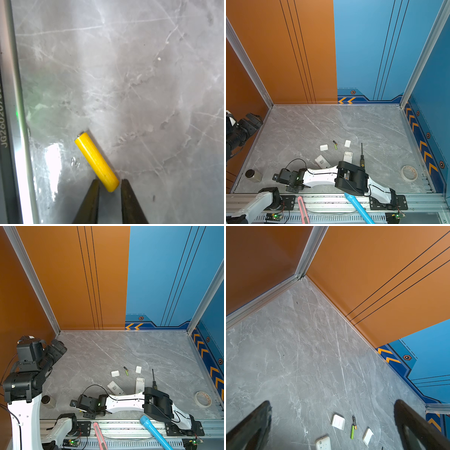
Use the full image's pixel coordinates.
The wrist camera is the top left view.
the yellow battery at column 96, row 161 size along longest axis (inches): 2
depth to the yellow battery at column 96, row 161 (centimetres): 10
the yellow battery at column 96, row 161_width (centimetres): 1
